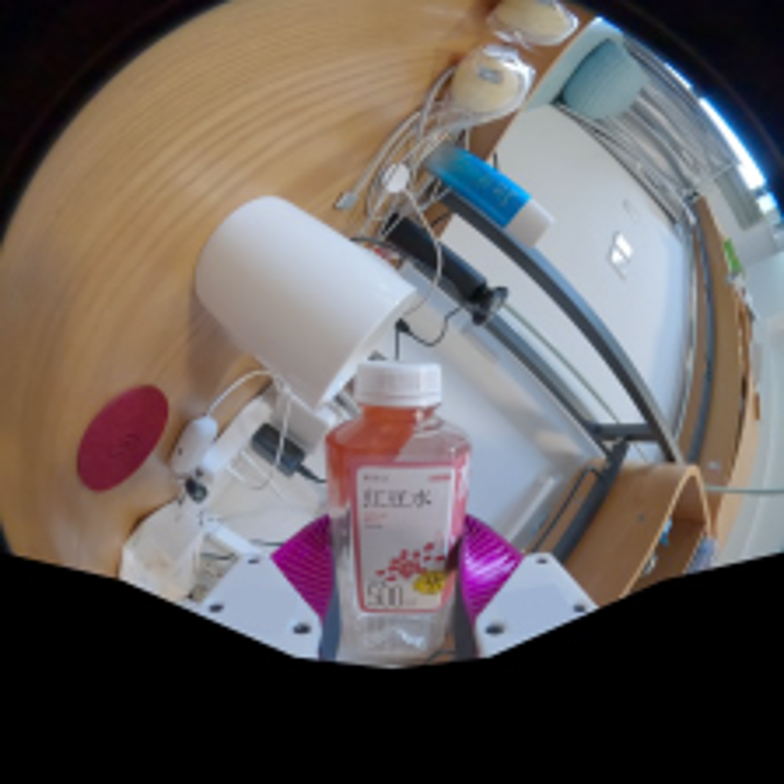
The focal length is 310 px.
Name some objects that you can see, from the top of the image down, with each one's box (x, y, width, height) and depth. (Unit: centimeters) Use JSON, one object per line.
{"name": "white cable", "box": [357, 130, 87, 104], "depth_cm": 24.8}
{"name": "blue and white tube", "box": [424, 144, 129, 101], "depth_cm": 20.8}
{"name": "white cylinder", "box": [196, 196, 220, 214], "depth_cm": 10.6}
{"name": "black cylindrical object", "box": [388, 217, 98, 87], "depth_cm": 29.3}
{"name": "black power adapter", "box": [248, 424, 78, 59], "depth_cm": 33.2}

